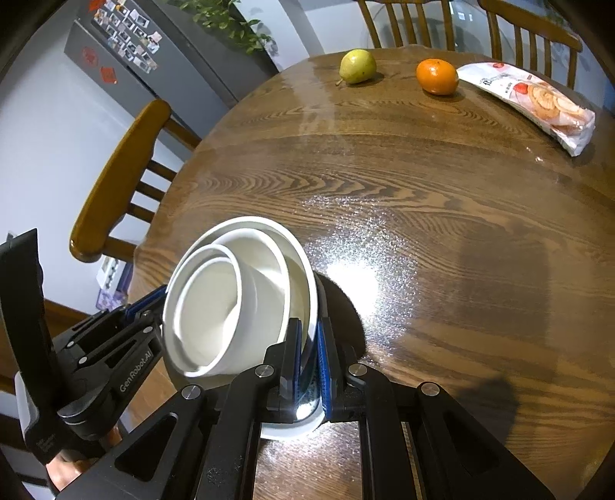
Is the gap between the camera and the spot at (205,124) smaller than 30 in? no
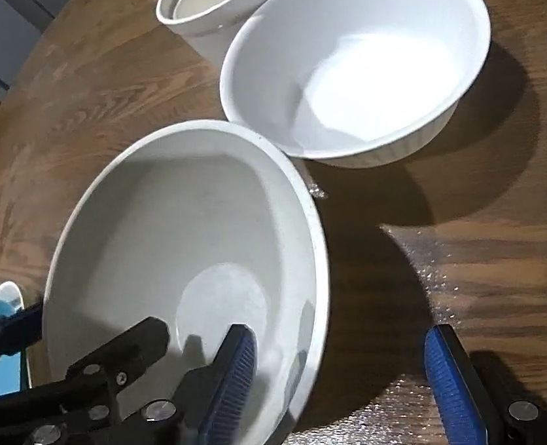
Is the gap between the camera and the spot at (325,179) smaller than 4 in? no
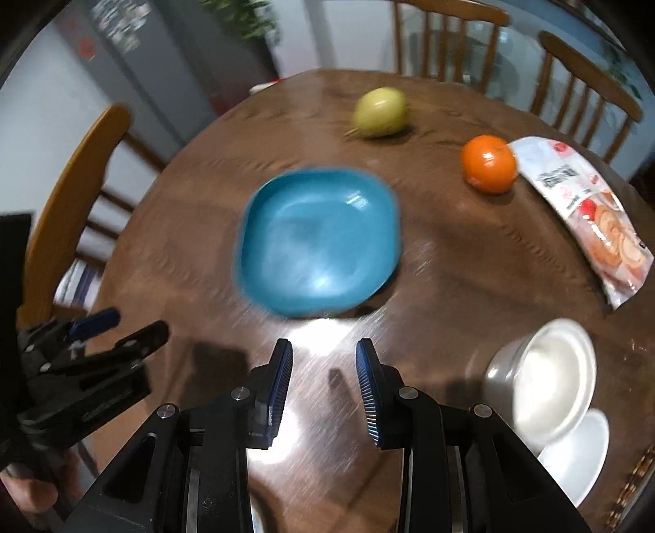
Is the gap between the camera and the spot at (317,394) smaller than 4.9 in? no
